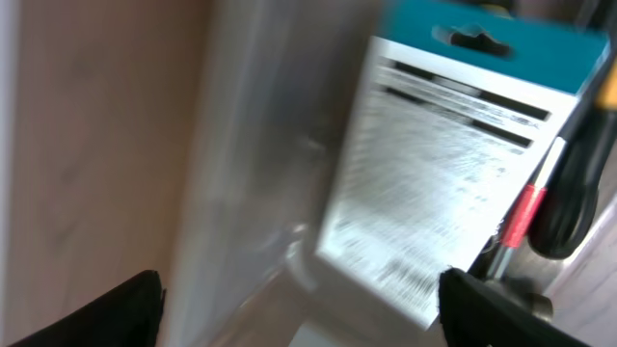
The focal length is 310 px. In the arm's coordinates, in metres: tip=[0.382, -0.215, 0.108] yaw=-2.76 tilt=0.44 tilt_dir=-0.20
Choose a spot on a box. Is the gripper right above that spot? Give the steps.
Box: pixel (448, 183)
Spot straight below the gripper: (362, 208)
Offset right in the picture ≈ 0.040 m
Offset up in the picture ≈ 0.022 m
Picture right, in the arm's axes = (cos(yaw), sin(yaw)) = (cos(-2.76), sin(-2.76)) = (-0.928, -0.372)
Picture up, in the arm's axes = (-sin(yaw), cos(yaw)) = (0.372, -0.928)
Move = offset right × picture right + offset up × picture up = 0.040 × (-0.928, -0.372) + 0.022 × (0.372, -0.928) = (-0.029, -0.035) m
Goal = tip + move = (0.382, -0.215) + (-0.029, -0.035) = (0.353, -0.250) m
Length of the move = √((-0.029)² + (-0.035)²) = 0.045 m
Lined up (within 0.02 m)? 0.045 ≥ 0.02, so no
